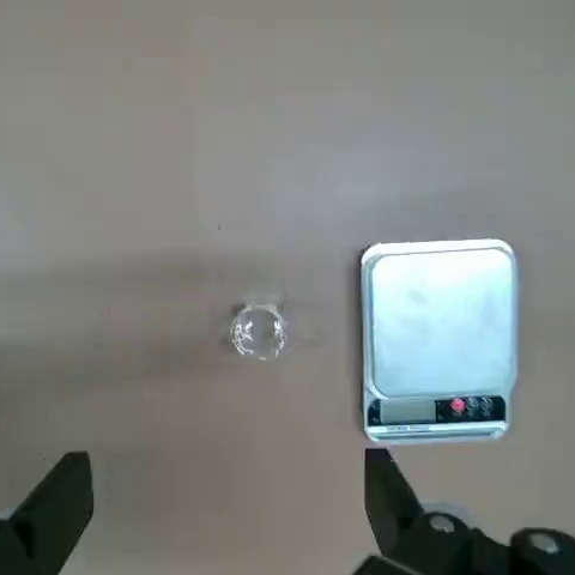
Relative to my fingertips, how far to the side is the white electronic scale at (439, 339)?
From here, 18 cm right.

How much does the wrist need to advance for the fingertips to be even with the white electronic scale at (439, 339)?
The white electronic scale at (439, 339) is 29 cm ahead.

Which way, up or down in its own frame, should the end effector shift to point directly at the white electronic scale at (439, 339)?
For pointing at the white electronic scale at (439, 339), the required vertical shift in gripper coordinates is down.

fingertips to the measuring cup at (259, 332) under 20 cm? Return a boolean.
false

